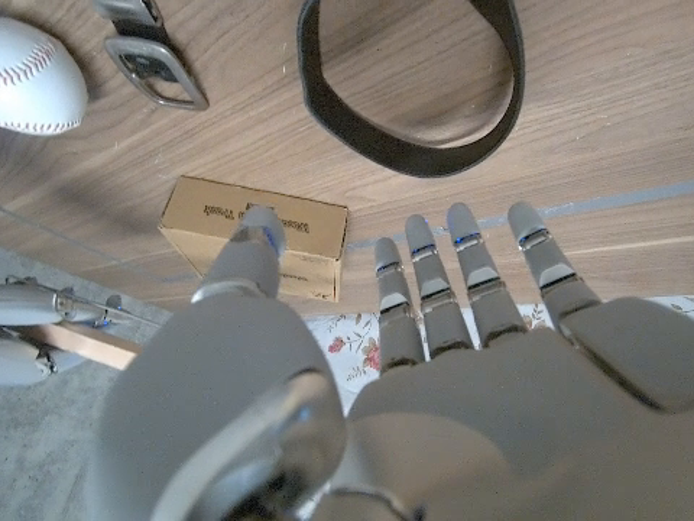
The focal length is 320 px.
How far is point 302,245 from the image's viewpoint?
1.275 feet

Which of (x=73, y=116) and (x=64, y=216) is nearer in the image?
(x=73, y=116)

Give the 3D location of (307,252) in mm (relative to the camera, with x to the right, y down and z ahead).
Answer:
(-45, -8, 388)

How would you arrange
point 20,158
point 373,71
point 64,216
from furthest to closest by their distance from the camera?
point 64,216 → point 20,158 → point 373,71

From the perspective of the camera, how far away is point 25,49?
27.0 cm

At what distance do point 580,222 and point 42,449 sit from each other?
3.708 feet

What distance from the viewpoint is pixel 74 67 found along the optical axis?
303 mm

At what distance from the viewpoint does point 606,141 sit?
0.856 feet

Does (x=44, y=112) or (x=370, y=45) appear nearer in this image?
(x=370, y=45)

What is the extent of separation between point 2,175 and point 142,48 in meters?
0.452

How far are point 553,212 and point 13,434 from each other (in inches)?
44.18

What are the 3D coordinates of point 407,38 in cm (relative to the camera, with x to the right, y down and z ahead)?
(4.4, -14.5, 23.1)

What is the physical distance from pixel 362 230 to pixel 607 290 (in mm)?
399

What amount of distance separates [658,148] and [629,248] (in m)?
0.164

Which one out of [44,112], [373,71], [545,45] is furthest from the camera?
[44,112]

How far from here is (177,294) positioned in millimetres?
956

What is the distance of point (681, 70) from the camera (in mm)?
202

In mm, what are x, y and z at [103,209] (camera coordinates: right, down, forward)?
(-395, -76, 581)

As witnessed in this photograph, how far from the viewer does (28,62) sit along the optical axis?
0.891 feet

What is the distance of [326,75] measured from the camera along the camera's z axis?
269 millimetres

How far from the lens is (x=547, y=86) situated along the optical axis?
23.5cm

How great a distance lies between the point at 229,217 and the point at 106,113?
0.494ft

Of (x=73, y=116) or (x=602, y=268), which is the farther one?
(x=602, y=268)
